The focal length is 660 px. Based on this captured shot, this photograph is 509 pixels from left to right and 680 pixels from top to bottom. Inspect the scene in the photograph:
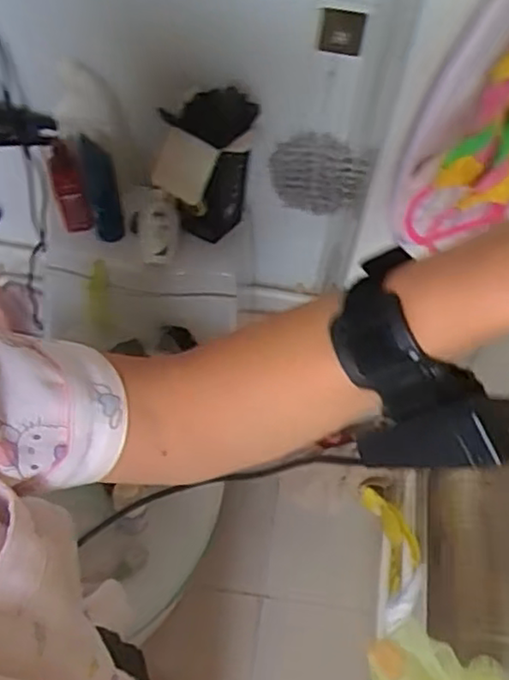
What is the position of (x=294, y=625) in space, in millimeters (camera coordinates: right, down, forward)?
(86, 616, 1419)

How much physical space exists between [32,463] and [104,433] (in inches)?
1.41

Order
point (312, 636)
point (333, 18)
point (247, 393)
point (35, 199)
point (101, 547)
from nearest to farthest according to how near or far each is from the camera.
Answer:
point (247, 393)
point (333, 18)
point (101, 547)
point (35, 199)
point (312, 636)

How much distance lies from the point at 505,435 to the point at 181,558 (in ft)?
2.735

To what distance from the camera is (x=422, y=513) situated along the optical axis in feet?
3.823

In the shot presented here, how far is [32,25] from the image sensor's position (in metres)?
0.977

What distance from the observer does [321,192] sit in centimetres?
110.6

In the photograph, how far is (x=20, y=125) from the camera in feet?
3.482

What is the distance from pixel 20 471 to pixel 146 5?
82.1 centimetres

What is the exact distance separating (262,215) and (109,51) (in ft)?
1.176

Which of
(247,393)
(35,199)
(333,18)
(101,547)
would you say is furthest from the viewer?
(35,199)

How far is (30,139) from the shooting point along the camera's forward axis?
1.075 m

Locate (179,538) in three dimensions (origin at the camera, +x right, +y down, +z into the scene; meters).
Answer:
(-0.116, 0.307, 1.021)

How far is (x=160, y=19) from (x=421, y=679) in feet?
2.886

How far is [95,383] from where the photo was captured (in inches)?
12.54

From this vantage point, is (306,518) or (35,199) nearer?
(35,199)

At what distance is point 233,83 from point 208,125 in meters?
0.120

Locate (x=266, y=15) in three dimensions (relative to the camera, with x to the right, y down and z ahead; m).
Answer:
(0.016, -0.439, 0.892)

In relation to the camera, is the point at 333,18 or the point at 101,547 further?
the point at 101,547

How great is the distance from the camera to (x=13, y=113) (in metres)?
1.053

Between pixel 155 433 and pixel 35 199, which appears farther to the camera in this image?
pixel 35 199

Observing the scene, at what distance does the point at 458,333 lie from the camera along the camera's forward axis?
0.263m

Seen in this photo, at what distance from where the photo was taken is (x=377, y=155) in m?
1.026
